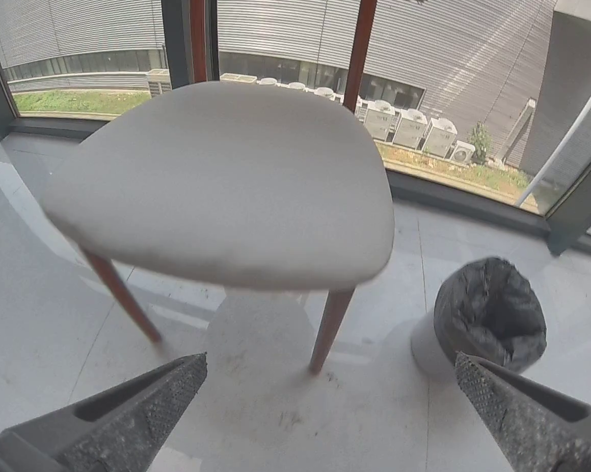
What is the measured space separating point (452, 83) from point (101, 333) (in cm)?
118.4

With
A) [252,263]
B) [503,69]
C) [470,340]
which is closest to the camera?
[252,263]

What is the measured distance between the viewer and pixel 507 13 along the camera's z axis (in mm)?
439

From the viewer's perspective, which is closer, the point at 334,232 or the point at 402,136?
the point at 334,232

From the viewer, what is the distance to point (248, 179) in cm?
26.7

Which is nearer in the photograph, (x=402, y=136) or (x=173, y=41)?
(x=173, y=41)

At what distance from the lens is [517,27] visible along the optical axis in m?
0.454

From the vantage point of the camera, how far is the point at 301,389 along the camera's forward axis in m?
0.519

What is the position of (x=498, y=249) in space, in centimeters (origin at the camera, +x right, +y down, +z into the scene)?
(74.0, 5.5, 80.7)

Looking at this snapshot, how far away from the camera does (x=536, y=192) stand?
82.0 centimetres

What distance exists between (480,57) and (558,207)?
2.419 ft

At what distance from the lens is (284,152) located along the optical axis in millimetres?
301

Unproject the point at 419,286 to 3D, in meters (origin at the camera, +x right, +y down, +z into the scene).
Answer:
(0.352, 0.147, 0.700)

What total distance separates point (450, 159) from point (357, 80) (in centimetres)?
60.2

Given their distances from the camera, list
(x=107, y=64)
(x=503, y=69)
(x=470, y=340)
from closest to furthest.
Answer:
(x=470, y=340) < (x=503, y=69) < (x=107, y=64)

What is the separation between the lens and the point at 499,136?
722 mm

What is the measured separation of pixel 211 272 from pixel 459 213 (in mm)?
975

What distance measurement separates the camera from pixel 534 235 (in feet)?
2.846

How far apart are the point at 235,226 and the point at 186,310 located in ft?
1.558

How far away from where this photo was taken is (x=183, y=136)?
0.304 meters

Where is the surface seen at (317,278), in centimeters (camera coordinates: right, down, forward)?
(1.9, 3.7, 22.8)

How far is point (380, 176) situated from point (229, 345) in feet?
1.600

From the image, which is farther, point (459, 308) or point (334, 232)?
point (459, 308)
